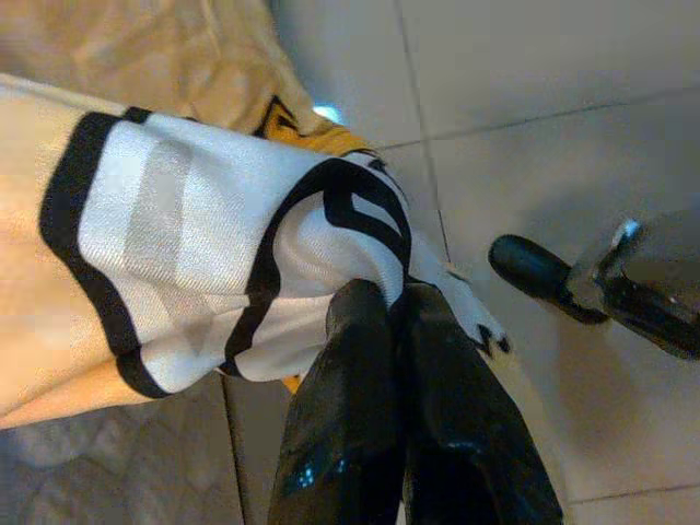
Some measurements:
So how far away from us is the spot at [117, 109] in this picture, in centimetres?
9.3
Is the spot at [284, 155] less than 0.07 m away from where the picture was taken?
no
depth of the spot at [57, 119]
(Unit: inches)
3.5
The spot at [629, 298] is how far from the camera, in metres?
0.353
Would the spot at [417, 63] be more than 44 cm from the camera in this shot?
yes
